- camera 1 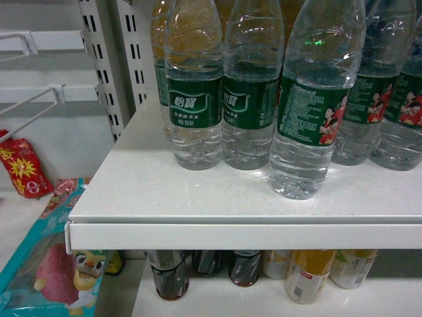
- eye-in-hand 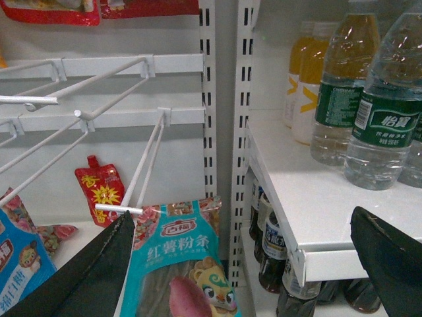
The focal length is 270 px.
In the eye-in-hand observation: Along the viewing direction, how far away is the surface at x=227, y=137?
Estimated at 59.7cm.
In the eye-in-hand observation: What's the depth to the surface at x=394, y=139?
Roughly 29.4cm.
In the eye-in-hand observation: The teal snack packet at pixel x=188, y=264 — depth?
Looks like 47.0cm.
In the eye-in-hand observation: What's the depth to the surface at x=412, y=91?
Looks like 27.0cm.
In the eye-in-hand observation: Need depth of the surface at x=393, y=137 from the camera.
29.3cm.
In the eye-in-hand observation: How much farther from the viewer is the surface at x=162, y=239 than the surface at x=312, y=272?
Roughly 29.2cm farther from the camera.
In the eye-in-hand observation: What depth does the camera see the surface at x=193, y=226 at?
56.1cm.
